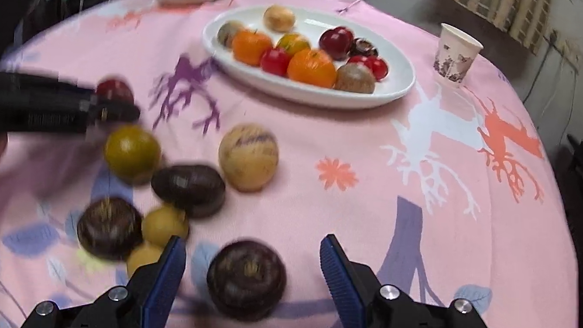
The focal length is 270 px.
Query: Looking from the camera, where would a wedge on the striped yellow melon-like fruit seen at (249, 153) stop it from drifting sideways into the paper cup seen at (457, 49), left or right?
Result: right
Query: To carry something from the dark round fruit seen at (247, 276) over to the paper cup seen at (457, 49), which direction in the camera image does the arm travel, left or right?
Result: right
Query: Someone says the paper cup seen at (457, 49) is nearer to the camera than the striped yellow melon-like fruit seen at (249, 153). Are they right?
Result: no
